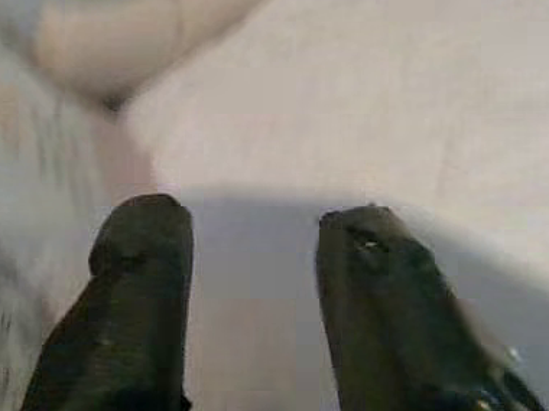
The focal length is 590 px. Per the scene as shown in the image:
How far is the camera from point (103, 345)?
0.208 ft

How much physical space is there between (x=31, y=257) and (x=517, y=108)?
0.41m

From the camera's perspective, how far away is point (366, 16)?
30.80 inches

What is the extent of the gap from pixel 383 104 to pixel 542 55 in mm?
149

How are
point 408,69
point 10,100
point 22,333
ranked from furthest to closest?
point 408,69, point 10,100, point 22,333

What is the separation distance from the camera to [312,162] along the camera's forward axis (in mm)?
606

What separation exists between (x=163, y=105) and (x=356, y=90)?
1.228 feet

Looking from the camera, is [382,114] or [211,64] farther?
[211,64]

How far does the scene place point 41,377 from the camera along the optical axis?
0.06 m

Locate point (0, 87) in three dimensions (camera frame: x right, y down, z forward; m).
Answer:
(-0.260, -0.112, 0.527)

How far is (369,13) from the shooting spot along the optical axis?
787 mm

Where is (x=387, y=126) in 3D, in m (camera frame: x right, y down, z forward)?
(0.109, -0.078, 0.586)

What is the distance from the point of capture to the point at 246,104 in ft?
2.57

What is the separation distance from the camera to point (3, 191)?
35.1 cm

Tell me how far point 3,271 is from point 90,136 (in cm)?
42.0

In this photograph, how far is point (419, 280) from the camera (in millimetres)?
75

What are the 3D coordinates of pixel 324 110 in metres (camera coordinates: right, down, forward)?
(0.055, -0.108, 0.671)

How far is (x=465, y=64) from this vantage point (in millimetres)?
596

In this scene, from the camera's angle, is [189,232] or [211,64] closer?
[189,232]

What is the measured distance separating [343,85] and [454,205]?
26.8 centimetres

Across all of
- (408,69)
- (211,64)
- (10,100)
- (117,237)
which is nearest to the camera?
(117,237)

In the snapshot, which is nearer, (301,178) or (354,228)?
(354,228)

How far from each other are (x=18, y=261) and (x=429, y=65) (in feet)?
1.57
